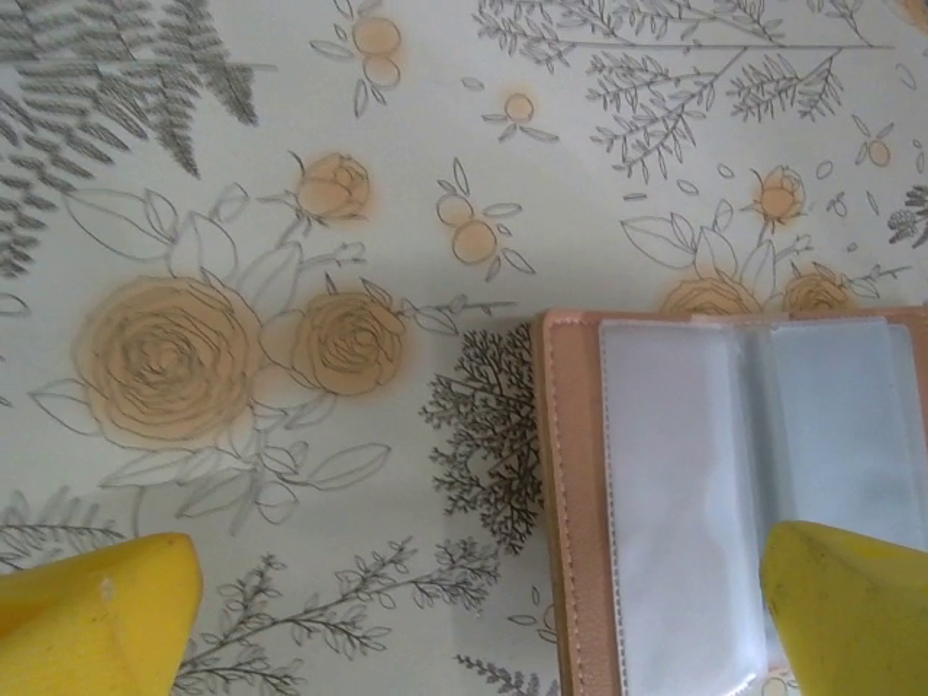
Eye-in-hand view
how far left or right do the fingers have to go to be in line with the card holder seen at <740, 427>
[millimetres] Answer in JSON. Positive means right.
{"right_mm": 73}

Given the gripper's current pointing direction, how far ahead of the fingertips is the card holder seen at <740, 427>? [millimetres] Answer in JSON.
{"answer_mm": 62}

